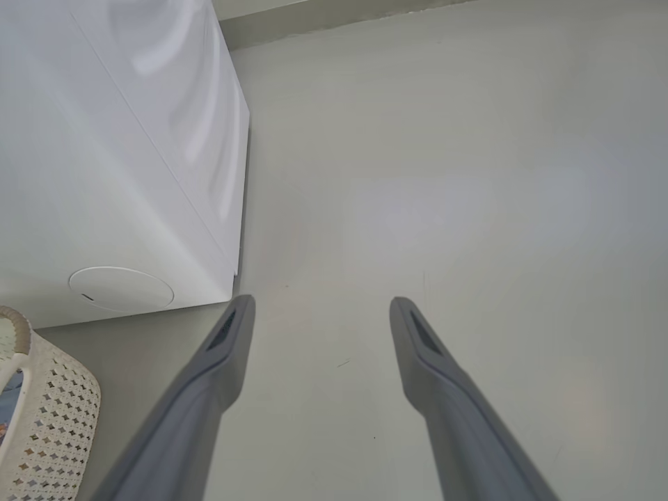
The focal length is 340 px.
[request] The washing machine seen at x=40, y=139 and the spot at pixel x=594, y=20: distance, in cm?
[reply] 94.5
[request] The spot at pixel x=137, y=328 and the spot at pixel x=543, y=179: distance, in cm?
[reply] 56.2
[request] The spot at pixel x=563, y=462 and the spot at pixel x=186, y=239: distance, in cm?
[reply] 38.0
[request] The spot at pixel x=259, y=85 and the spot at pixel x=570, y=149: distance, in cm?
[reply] 58.2
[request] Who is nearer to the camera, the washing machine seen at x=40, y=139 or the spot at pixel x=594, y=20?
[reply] washing machine seen at x=40, y=139
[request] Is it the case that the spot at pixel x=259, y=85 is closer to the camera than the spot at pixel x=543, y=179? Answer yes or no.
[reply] No.
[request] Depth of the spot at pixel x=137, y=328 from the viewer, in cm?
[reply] 41.7
